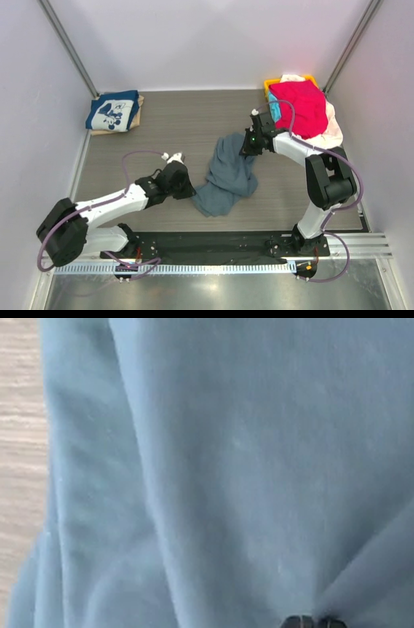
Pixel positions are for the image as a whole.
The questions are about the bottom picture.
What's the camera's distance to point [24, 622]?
10.0 in
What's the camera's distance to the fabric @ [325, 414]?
6.2 in
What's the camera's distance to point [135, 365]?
6.9 in
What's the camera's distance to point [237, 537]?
6.7 in
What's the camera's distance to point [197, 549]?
6.8 in
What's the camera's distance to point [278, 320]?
6.4 in
